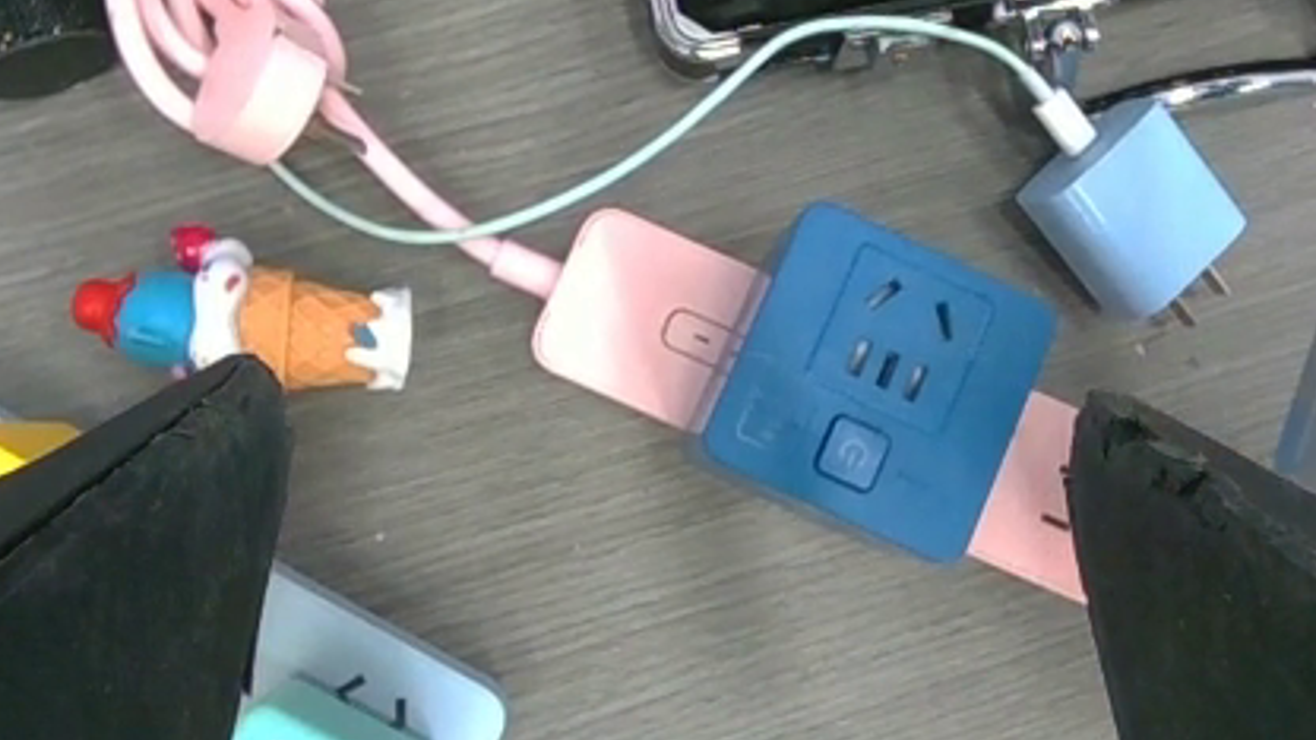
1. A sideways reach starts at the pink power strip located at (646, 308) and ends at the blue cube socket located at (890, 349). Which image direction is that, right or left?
right
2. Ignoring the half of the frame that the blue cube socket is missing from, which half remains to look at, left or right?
right
